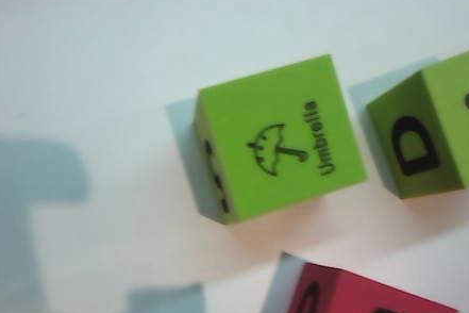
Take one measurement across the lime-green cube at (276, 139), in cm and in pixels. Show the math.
Physical span: about 4.8 cm
Endpoints: (258, 74), (295, 202)
Apparent span = sqrt((295 - 258)^2 + (202 - 74)^2) = 133 px
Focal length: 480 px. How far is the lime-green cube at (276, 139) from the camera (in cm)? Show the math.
Distance = focal length * physical span / apparent span = 480 * 4.8 / 133 = 17.3 cm
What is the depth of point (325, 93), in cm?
18.0
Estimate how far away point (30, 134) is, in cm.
20.7
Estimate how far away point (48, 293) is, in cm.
20.6
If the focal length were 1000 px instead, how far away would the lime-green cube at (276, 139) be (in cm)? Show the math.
Distance = focal length * physical span / apparent span = 1000 * 4.8 / 133 = 36.1 cm
